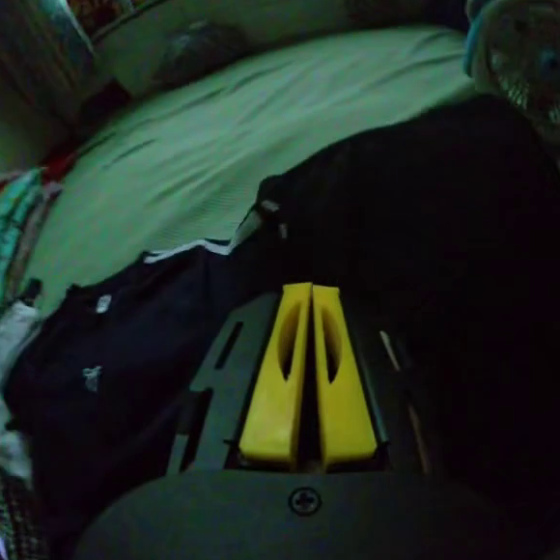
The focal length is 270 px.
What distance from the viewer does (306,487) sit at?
4.4 cm

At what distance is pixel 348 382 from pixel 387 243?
127 mm

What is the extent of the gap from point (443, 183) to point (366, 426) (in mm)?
186

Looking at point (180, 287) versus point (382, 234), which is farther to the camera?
point (180, 287)

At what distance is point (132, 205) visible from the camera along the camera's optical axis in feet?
1.725

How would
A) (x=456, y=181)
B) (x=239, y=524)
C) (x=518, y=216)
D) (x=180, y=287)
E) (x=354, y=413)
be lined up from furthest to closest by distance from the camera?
(x=180, y=287) > (x=456, y=181) > (x=518, y=216) > (x=354, y=413) > (x=239, y=524)

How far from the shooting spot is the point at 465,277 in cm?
14.2

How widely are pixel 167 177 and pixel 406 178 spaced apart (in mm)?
498

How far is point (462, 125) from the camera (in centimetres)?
19.9

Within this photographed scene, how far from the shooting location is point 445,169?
177 millimetres

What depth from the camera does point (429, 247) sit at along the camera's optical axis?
159 mm

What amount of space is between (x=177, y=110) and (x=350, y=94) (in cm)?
58.9

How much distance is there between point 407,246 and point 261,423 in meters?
0.149

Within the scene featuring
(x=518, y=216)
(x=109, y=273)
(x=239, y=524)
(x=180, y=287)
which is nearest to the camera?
(x=239, y=524)

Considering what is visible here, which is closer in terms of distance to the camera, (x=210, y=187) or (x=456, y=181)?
(x=456, y=181)

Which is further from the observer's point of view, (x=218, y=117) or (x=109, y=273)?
(x=218, y=117)

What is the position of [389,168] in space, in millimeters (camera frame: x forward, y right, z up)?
(199, 87, 93)

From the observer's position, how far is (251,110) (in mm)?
591

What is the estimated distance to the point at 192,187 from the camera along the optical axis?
1.544 feet

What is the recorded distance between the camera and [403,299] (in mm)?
158

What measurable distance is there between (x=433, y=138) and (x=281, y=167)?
258 mm

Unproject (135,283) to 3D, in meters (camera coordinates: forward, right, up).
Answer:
(0.366, -0.210, -0.002)

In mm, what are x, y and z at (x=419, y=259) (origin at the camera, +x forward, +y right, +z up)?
(159, 90, 15)
